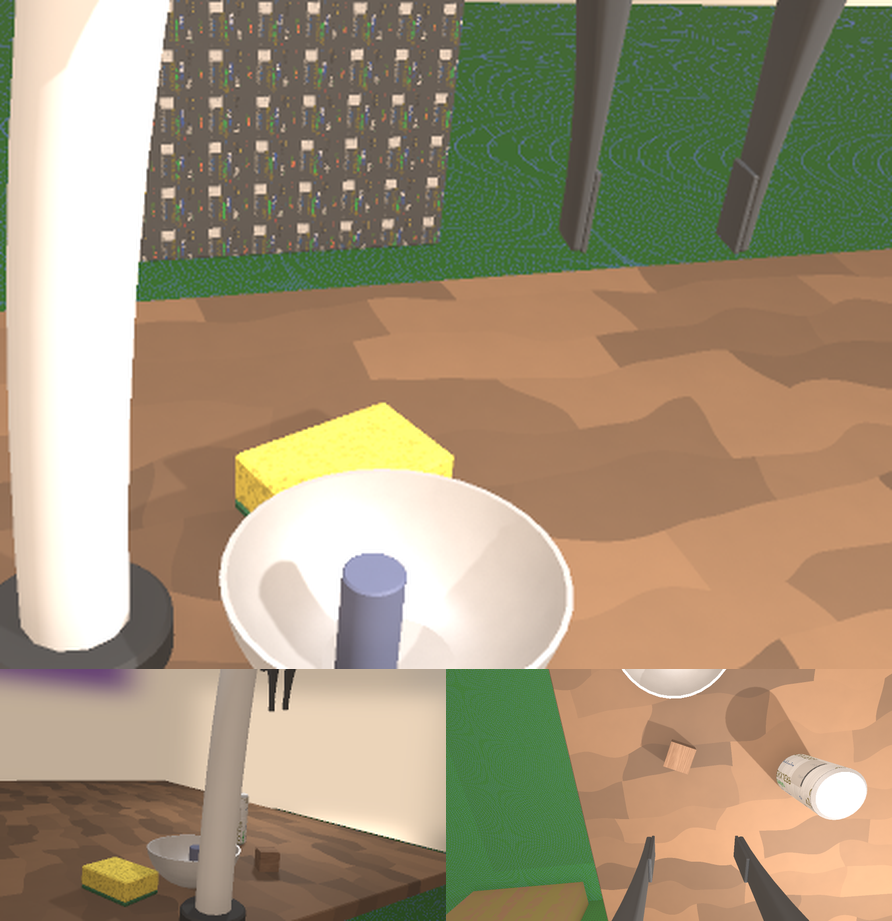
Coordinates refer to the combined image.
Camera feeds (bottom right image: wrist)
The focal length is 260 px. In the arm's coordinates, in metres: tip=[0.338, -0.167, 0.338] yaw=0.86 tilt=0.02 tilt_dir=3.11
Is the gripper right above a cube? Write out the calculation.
Cube: at (679, 756)
Spot straight below the gripper: (683, 759)
Offset right in the image ≈ -0.005 m
Offset up in the image ≈ 0.003 m
Image right, in the arm's axes = (cos(yaw), sin(yaw)) = (cos(0.86), sin(0.86)) = (0.652, 0.758)
Image up, in the arm's axes = (-sin(yaw), cos(yaw)) = (-0.758, 0.652)
Move = offset right × image right + offset up × image up = -0.005 × (0.652, 0.758) + 0.003 × (-0.758, 0.652) = (-0.006, -0.002) m
Target = tip + move = (0.338, -0.167) + (-0.006, -0.002) = (0.332, -0.169) m
Length of the move = √((-0.006)² + (-0.002)²) = 0.006 m
Lined up (within 0.02 m)? 0.006 < 0.02, so yes
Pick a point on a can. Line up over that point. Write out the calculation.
Can: at (822, 785)
Spot straight below the gripper: (683, 759)
Offset right in the image ≈ 0.163 m
Offset up in the image ≈ -0.019 m
Image right, in the arm's axes = (cos(yaw), sin(yaw)) = (cos(0.86), sin(0.86)) = (0.652, 0.758)
Image up, in the arm's axes = (-sin(yaw), cos(yaw)) = (-0.758, 0.652)
Move = offset right × image right + offset up × image up = 0.163 × (0.652, 0.758) + (-0.019) × (-0.758, 0.652) = (0.121, 0.111) m
Target = tip + move = (0.338, -0.167) + (0.121, 0.111) = (0.459, -0.056) m
Length of the move = √(0.121² + 0.111²) = 0.164 m
Already lined up (within 0.02 m)? 0.164 ≥ 0.02, so no
